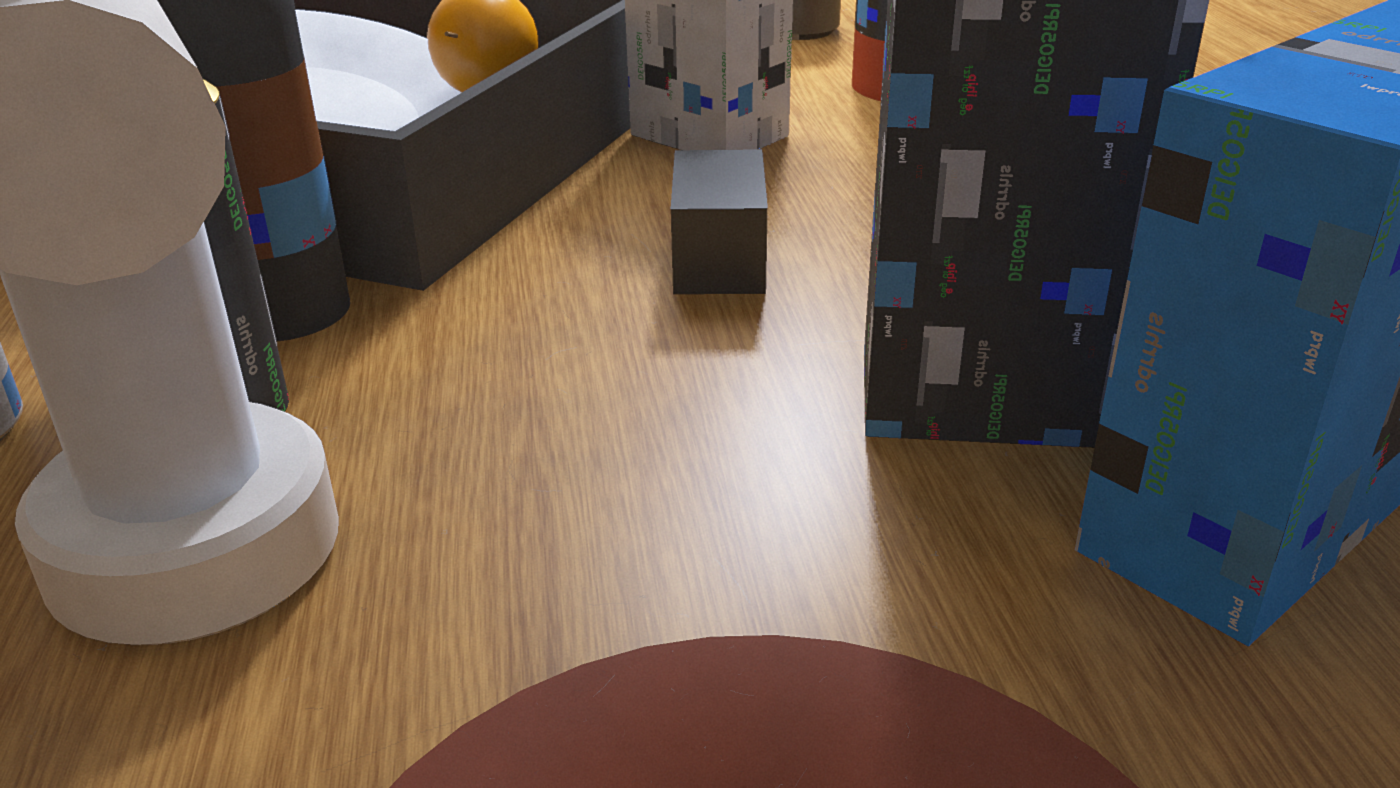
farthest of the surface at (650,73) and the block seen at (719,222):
the surface at (650,73)
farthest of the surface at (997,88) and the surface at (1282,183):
the surface at (997,88)
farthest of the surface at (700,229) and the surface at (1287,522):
the surface at (700,229)
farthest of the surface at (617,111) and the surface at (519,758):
the surface at (617,111)
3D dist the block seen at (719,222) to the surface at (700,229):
0.009 m
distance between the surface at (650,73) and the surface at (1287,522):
0.483 m
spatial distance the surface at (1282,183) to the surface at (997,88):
0.107 m
